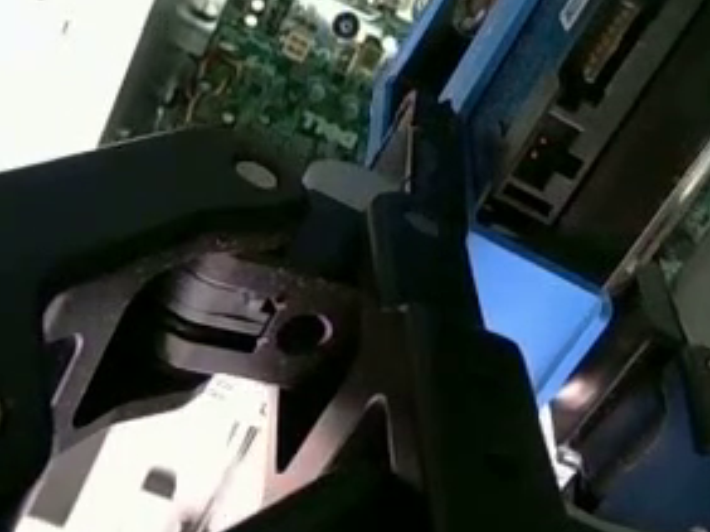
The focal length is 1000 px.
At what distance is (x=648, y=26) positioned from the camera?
0.405 ft

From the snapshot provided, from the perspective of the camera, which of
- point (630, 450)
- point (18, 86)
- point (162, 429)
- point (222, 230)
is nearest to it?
point (222, 230)

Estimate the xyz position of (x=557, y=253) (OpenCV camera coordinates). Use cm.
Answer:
(2.8, -0.2, 13.6)

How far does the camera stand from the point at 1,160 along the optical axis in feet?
1.023

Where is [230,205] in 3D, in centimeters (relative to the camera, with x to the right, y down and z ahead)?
(-1.2, -0.6, 10.2)

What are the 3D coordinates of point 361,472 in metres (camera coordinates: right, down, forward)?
(0.001, 0.018, 0.086)

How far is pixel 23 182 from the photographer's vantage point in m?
0.092

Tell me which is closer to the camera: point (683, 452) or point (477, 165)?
point (683, 452)

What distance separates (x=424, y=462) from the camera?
8.0 cm

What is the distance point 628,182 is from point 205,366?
0.203 ft

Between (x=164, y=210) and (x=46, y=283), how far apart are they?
17 millimetres

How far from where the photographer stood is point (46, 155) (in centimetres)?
31.0

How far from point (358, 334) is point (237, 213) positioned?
0.020 meters

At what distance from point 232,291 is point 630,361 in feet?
0.181

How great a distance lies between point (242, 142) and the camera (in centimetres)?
11.4

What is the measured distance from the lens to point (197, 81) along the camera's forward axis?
443 millimetres

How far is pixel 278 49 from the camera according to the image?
43.4 centimetres

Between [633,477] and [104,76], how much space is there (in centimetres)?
22.3

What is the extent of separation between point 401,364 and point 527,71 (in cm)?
6.4

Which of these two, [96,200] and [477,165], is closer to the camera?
[96,200]

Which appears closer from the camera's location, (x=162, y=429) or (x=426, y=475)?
(x=426, y=475)

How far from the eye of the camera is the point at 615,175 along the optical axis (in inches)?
5.18

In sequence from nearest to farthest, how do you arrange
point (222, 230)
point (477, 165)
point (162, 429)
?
point (222, 230) < point (477, 165) < point (162, 429)
